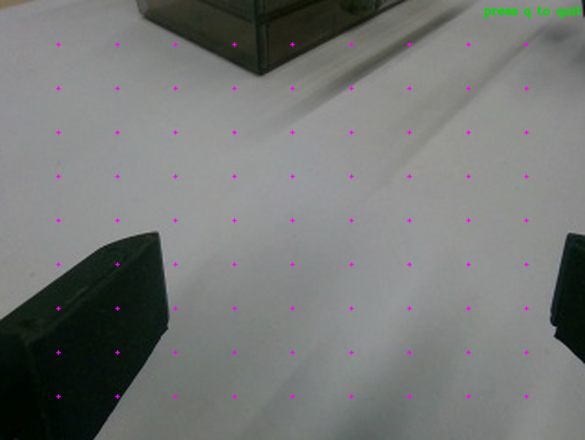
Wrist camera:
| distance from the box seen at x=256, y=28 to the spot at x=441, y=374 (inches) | 8.4 |
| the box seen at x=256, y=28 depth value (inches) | 9.6 |
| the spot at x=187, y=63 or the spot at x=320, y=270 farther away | spot at x=187, y=63 |
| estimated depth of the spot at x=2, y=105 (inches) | 9.6 |
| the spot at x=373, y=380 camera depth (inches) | 5.7 |
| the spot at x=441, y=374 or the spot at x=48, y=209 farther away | spot at x=48, y=209 |
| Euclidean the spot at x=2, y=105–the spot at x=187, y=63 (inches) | 4.4 |
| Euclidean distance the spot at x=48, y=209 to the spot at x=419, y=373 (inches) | 7.1 |
